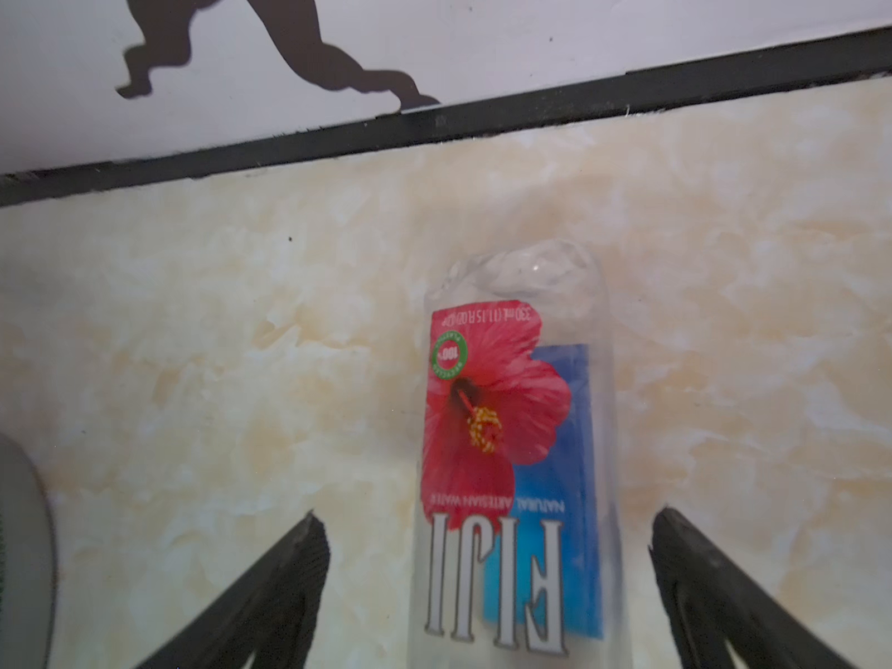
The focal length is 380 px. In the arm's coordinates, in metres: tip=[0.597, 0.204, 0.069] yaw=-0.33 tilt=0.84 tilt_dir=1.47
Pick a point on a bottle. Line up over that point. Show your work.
Bottle: pixel (519, 441)
Going straight down, the gripper lands at: (483, 531)
Error right in the picture ≈ 0.011 m
Error up in the picture ≈ 0.021 m
Picture right, in the arm's axes = (cos(yaw), sin(yaw)) = (cos(-0.33), sin(-0.33)) = (0.946, -0.324)
Picture up, in the arm's axes = (-sin(yaw), cos(yaw)) = (0.324, 0.946)
Move = error right · picture right + error up · picture up = 0.011 · (0.946, -0.324) + 0.021 · (0.324, 0.946) = (0.017, 0.016) m
Target = tip + move = (0.597, 0.204) + (0.017, 0.016) = (0.614, 0.220) m
Distance to move = √(0.017² + 0.016²) = 0.023 m
Already lined up (within 0.02 m)? 0.023 ≥ 0.02, so no
